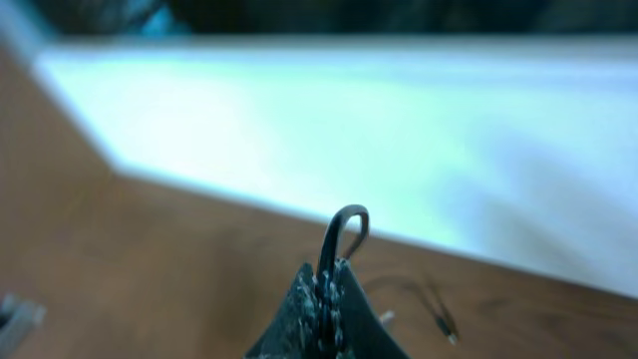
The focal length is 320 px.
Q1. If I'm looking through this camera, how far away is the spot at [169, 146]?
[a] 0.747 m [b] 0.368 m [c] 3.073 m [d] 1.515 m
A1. a

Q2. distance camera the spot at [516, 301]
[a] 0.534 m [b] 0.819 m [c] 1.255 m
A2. a

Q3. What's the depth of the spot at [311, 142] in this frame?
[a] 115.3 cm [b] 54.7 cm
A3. b

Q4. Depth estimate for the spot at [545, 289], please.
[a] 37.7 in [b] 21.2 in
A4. b

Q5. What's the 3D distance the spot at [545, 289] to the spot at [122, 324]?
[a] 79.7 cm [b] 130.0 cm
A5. a

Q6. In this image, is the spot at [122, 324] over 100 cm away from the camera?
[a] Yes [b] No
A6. b

